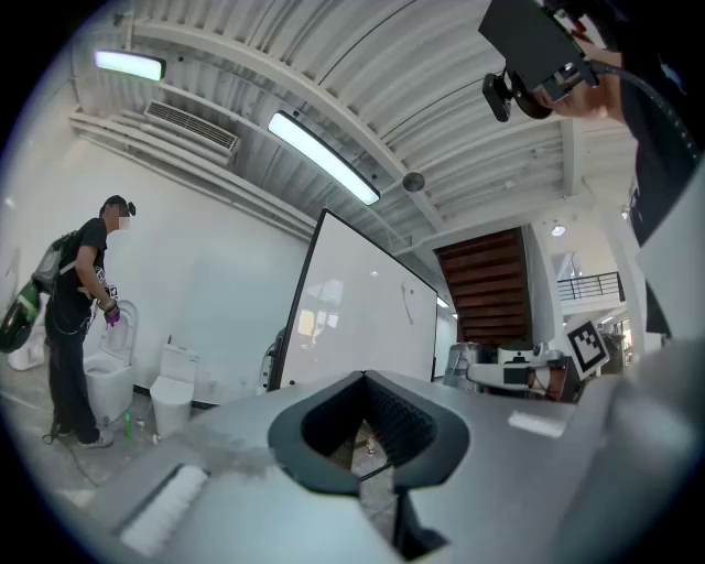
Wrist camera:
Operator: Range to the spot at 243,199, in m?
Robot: ~1.84 metres
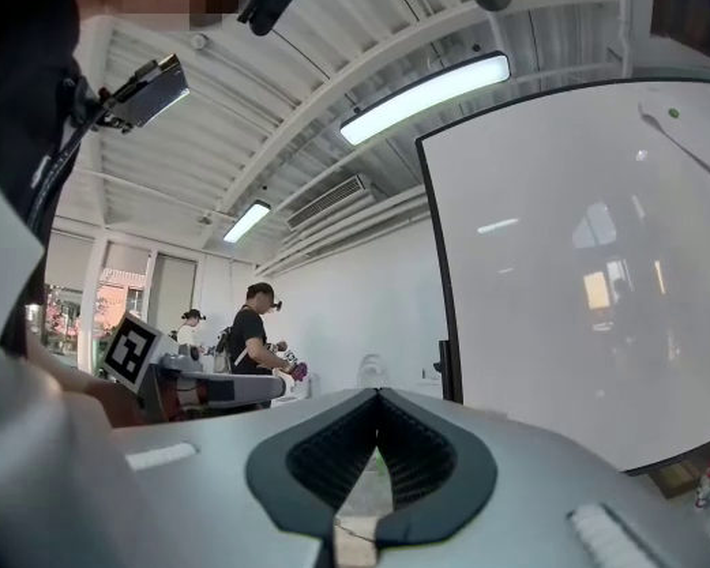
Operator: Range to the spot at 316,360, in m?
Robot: ~3.11 metres
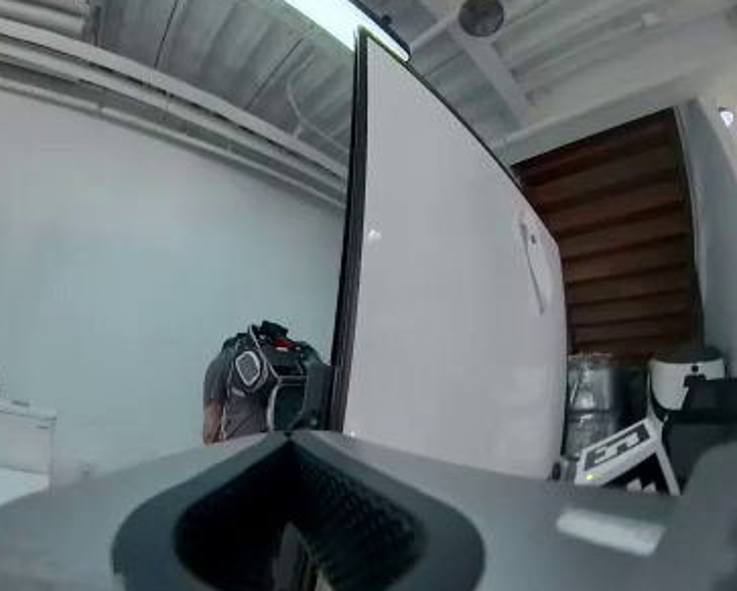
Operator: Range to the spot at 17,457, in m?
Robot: ~0.67 metres
